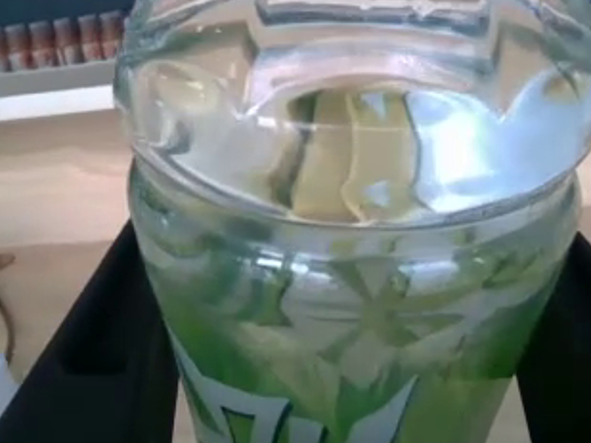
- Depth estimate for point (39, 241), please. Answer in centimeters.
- 62.9 cm
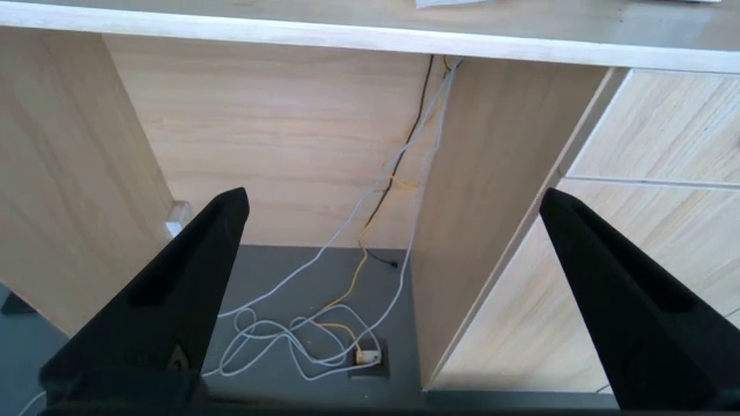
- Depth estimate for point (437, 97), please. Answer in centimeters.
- 85.7 cm
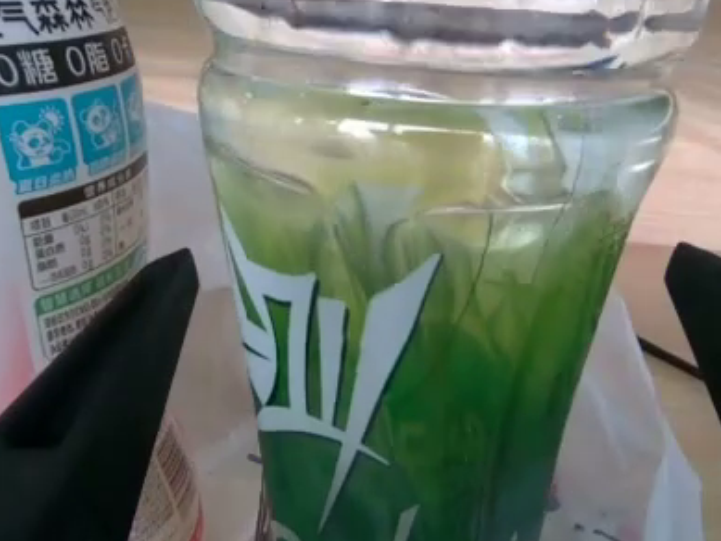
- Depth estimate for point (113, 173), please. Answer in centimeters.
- 9.7 cm
